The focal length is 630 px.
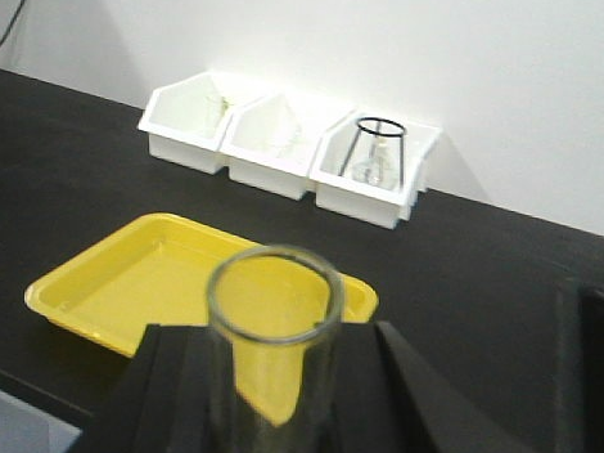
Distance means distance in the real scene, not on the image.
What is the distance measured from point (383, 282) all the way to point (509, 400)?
0.226 metres

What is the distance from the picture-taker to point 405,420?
0.093 metres

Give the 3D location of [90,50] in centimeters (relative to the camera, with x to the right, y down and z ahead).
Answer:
(-45.4, -37.8, 133.3)

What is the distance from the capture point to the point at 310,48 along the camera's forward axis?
116.1cm

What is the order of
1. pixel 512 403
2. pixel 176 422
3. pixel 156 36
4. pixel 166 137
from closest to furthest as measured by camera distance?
pixel 176 422 < pixel 512 403 < pixel 166 137 < pixel 156 36

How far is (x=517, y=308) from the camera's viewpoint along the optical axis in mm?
855

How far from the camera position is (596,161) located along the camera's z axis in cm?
106.5

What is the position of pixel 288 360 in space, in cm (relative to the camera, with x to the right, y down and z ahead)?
(-0.2, 2.0, 9.8)

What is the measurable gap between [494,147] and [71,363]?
0.789 meters

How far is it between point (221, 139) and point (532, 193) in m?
0.541

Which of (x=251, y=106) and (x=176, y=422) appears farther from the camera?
(x=251, y=106)

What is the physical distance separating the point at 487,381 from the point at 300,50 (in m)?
0.703

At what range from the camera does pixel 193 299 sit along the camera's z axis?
752mm

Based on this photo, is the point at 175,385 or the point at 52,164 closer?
the point at 175,385

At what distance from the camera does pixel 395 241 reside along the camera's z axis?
967 millimetres

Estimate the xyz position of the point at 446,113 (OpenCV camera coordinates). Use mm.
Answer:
(251, -197, 1121)

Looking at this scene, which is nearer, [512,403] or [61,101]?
[512,403]

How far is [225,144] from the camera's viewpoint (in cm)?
103.9

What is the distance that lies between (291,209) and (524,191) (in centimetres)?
41.7

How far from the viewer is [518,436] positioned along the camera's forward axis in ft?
2.110

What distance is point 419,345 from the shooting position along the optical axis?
0.746 meters

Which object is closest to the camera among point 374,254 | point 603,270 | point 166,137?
point 374,254
